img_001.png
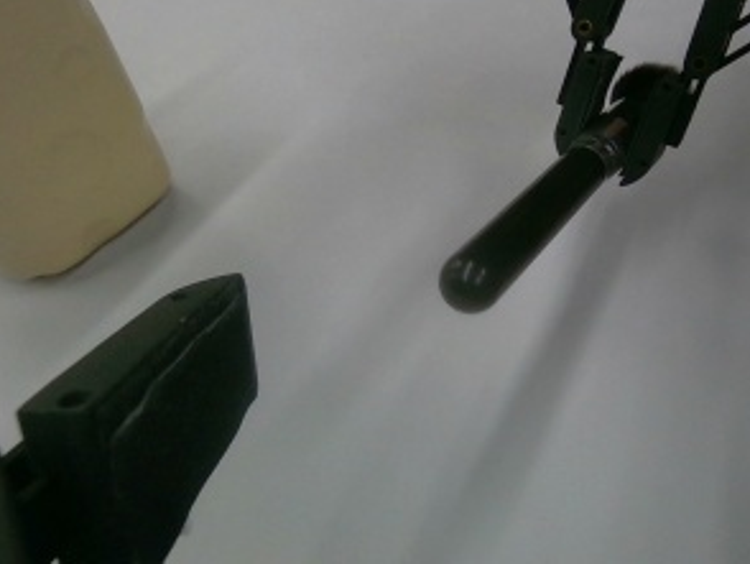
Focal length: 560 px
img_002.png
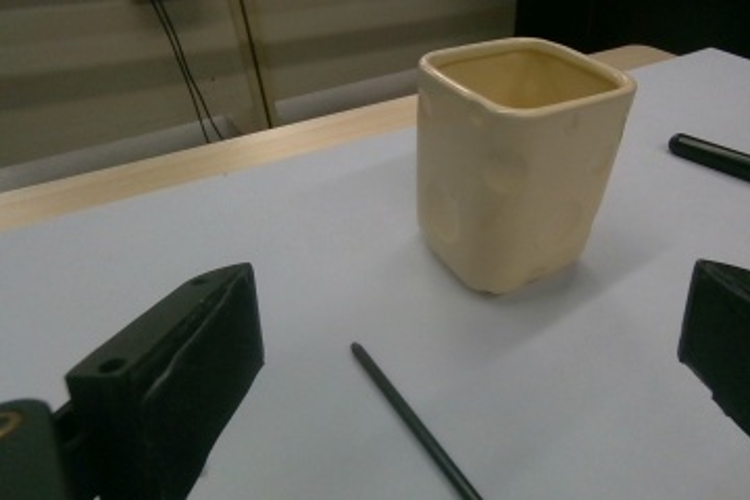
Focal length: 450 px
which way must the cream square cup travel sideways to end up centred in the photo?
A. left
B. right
A. left
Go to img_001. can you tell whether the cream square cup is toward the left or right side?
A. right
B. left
B. left
